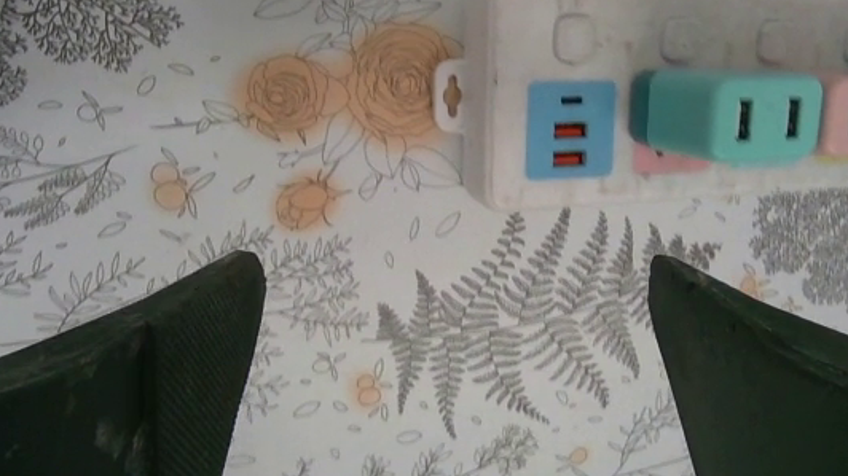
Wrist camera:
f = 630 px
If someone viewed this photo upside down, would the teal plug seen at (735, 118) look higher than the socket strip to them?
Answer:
Yes.
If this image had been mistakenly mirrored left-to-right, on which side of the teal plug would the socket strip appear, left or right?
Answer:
Right.
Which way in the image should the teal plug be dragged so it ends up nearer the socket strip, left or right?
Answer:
Left.
